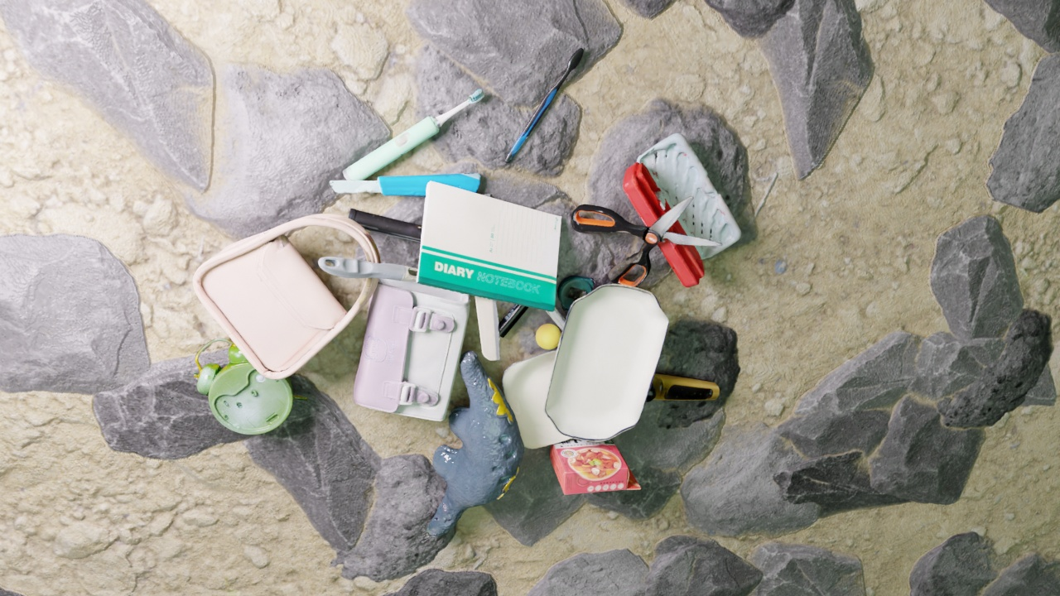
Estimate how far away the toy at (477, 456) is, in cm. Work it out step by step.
Edges: (478, 359), (427, 533)
Physical size across the view ≈ 28.5 cm
Apparent size = √((478 - 427)² + (533 - 359)²) = 181 px
Focal length ≈ 760 px
Distance = focal length × physical size / apparent size = 760 × 28.5 / 181 = 119.7 cm
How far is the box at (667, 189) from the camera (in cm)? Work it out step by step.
Edges: (646, 150), (712, 256)
Physical size across the view ≈ 18.3 cm
Apparent size = √((712 - 646)² + (256 - 150)²) = 125 px
Distance = focal length × physical size / apparent size = 760 × 18.3 / 125 = 111.3 cm
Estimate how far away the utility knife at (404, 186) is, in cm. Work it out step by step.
Edges: (331, 188), (481, 183)
Physical size across the view ≈ 20.9 cm
Apparent size = √((481 - 331)² + (188 - 183)²) = 150 px
Distance = focal length × physical size / apparent size = 760 × 20.9 / 150 = 105.9 cm
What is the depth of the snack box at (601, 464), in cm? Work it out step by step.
Edges: (551, 447), (640, 488)
Physical size across the view ≈ 15.9 cm
Apparent size = √((640 - 551)² + (488 - 447)²) = 98 px
Distance = focal length × physical size / apparent size = 760 × 15.9 / 98 = 123.3 cm
